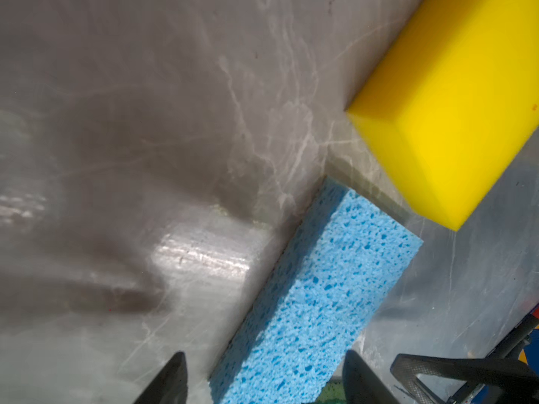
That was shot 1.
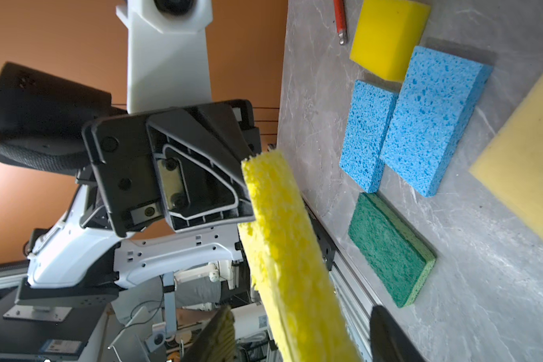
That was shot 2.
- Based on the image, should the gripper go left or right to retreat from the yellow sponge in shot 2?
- left
